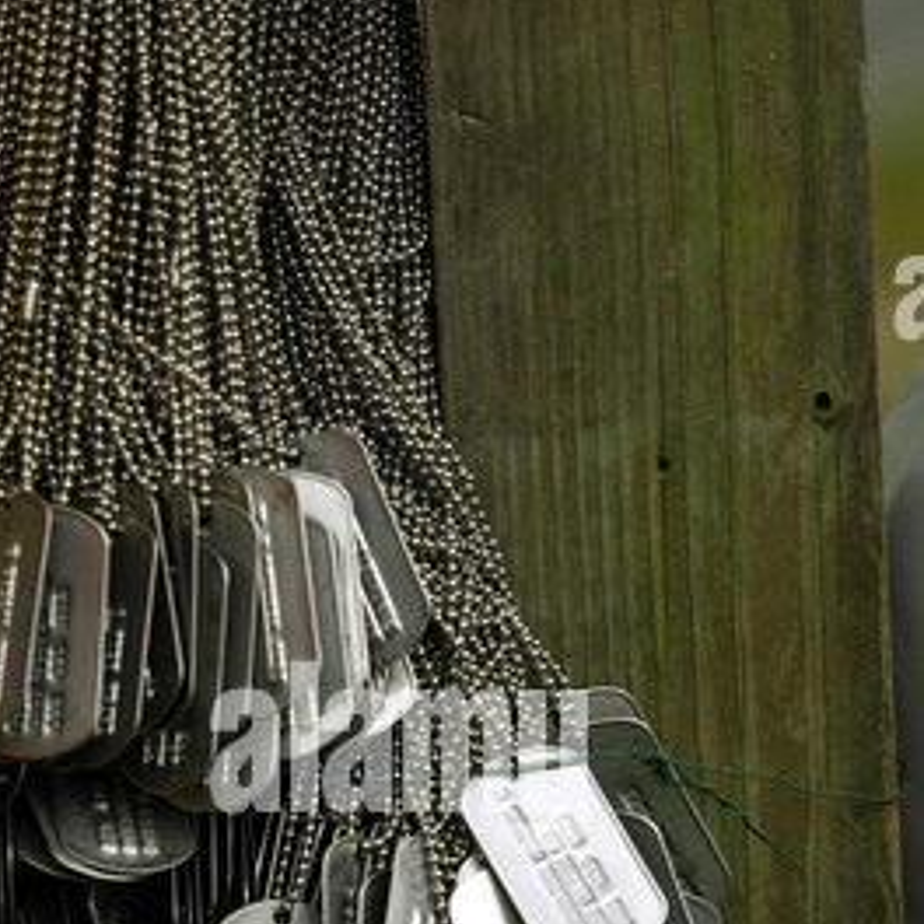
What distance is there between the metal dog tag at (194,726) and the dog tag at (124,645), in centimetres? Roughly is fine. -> About 2 centimetres.
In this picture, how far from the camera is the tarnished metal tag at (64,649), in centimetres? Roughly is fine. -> Somewhere near 61 centimetres.
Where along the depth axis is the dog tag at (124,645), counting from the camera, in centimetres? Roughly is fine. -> Roughly 61 centimetres.
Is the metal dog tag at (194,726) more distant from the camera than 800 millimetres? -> no
